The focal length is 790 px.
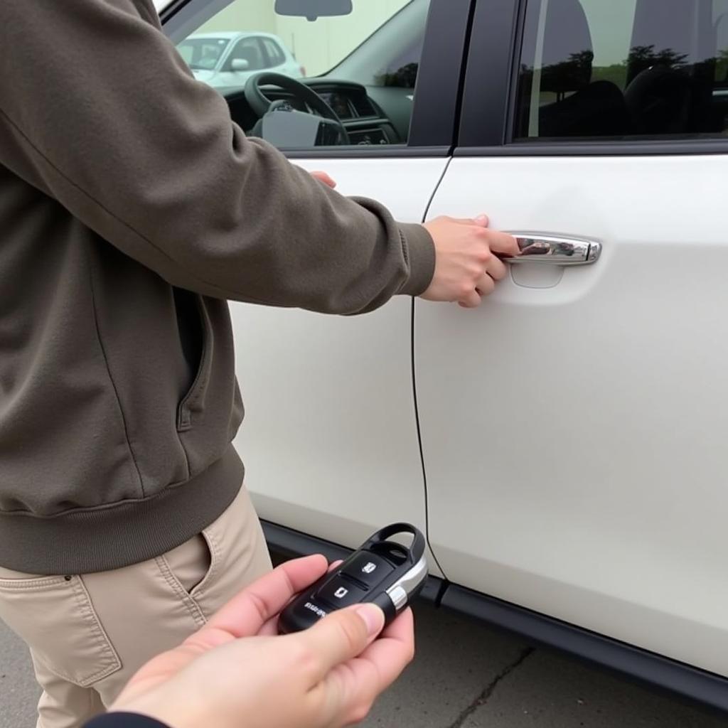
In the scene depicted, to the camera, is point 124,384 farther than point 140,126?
Yes

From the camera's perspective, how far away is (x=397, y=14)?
1579mm

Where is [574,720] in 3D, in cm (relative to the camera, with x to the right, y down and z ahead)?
(47, 79, 176)

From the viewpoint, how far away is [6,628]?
7.28 ft

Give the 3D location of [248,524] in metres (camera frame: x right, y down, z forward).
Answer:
(-0.16, 0.22, 1.08)

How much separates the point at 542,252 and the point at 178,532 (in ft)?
2.26

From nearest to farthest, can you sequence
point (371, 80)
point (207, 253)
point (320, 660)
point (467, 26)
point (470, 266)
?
point (320, 660) < point (207, 253) < point (470, 266) < point (467, 26) < point (371, 80)

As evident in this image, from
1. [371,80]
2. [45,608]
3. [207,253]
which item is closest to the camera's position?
[207,253]

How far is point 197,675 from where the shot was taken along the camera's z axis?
592mm

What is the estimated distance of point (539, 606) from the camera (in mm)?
1447

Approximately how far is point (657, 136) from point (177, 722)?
1.12m

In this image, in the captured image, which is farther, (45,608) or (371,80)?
(371,80)

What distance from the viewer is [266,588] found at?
0.83 m

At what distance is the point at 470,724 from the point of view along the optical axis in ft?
5.80

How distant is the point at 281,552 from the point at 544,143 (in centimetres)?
106

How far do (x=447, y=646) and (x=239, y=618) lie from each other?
136cm

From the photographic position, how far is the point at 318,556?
90cm

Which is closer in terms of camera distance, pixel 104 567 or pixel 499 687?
pixel 104 567

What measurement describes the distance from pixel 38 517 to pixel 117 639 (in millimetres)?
181

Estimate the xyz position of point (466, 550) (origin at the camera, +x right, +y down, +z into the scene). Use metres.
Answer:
(0.19, 0.35, 1.49)

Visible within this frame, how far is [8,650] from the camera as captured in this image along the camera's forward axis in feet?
6.96

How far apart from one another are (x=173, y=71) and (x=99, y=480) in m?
0.43

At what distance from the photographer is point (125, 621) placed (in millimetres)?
936
